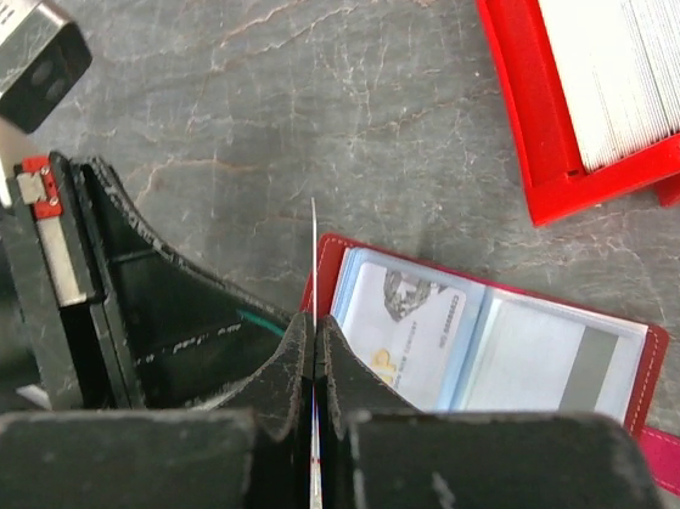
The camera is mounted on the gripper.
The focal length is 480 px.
1. Work out how far the card holder at (506, 349) is from the camera's viewpoint. Answer in cm. Just the number.
22.4
2. Find the distance between pixel (510, 3) and the camera. Answer in cm. Just the number.
20.2
3. Estimate the distance from the camera to the red bin at (516, 100). Answer in cm. Just the number.
20.3
4. Report the depth value at pixel (217, 292). Answer in cm. Just the number.
19.2
5. What is the distance between the card holder at (506, 349) and the red bin at (516, 100), measured point to point in cm? Just the number.
11.1
6. Quick one: pixel (444, 66) nearer the lens than pixel (170, 431)?
No
7. How far is it from pixel (510, 3) over to pixel (217, 292) in cm? Just the number.
17.0
